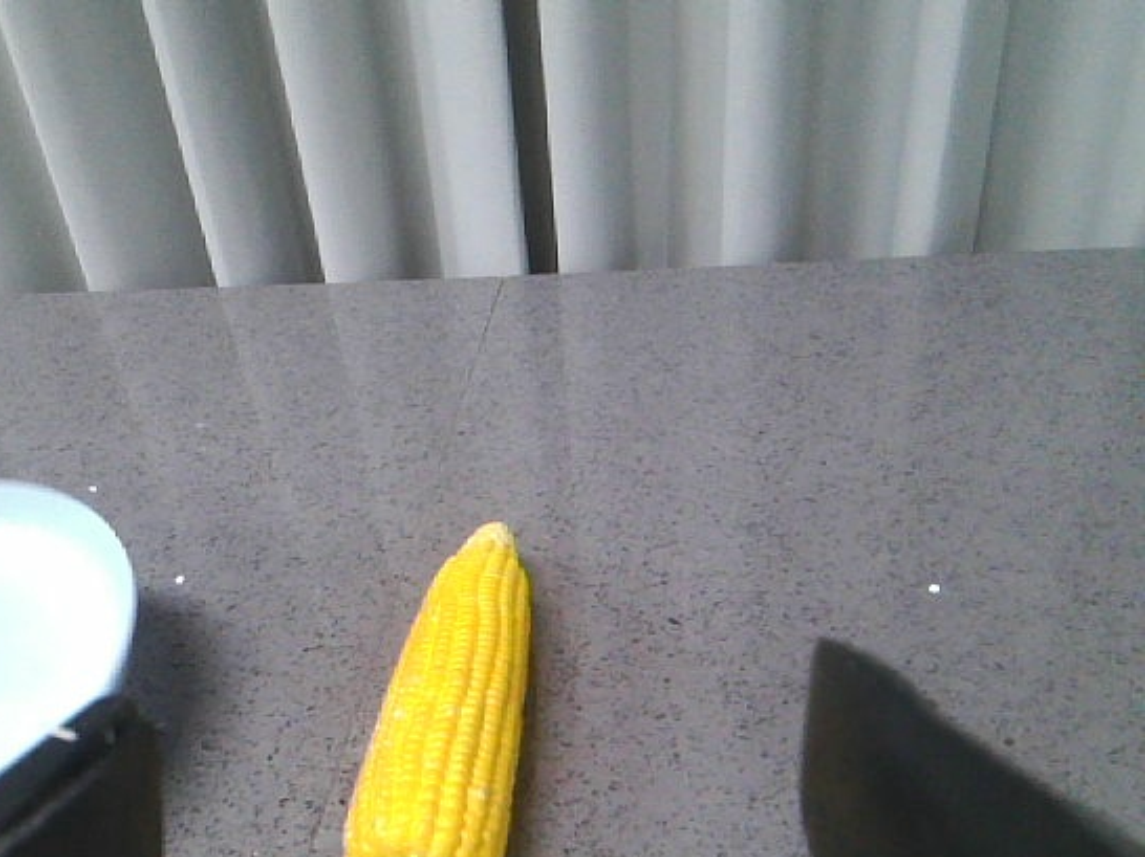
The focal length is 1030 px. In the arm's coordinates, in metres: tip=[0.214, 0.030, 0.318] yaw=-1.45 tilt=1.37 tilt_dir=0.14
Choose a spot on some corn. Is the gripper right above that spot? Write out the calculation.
Corn: pixel (428, 811)
Spot straight below the gripper: below the image
Offset right in the image ≈ -0.040 m
Offset up in the image ≈ 0.128 m
Image right, in the arm's axes = (cos(yaw), sin(yaw)) = (cos(-1.45), sin(-1.45)) = (0.121, -0.993)
Image up, in the arm's axes = (-sin(yaw), cos(yaw)) = (0.993, 0.121)
Move = offset right * image right + offset up * image up = -0.040 * (0.121, -0.993) + 0.128 * (0.993, 0.121) = (0.122, 0.055) m
Goal = tip + move = (0.214, 0.030) + (0.122, 0.055) = (0.336, 0.085) m
Distance to move = sqrt(0.122^2 + 0.055^2) = 0.134 m
Lined up (within 0.02 m)? 0.134 >= 0.02, so no
